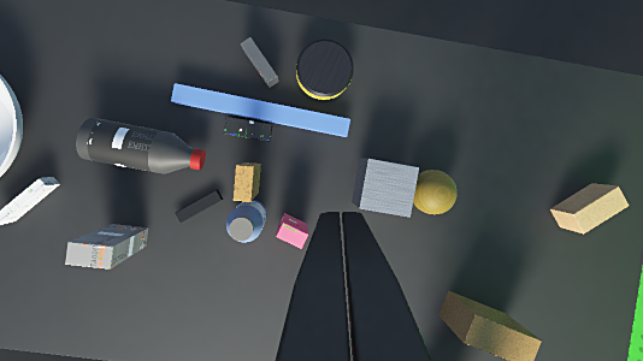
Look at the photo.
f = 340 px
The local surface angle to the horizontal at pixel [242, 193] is 0 degrees.
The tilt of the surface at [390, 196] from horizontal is 0 degrees.
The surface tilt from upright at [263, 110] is 90 degrees.
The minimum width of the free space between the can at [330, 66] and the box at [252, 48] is 2.8cm.
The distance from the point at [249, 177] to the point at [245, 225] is 6.1cm.
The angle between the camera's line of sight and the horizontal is 83 degrees.
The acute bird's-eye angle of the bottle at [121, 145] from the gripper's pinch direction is 12 degrees.
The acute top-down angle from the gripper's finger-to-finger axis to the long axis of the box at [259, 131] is 10 degrees.
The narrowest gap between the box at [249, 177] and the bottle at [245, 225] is 1.1cm.
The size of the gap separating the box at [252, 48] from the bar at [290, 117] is 2.5cm.
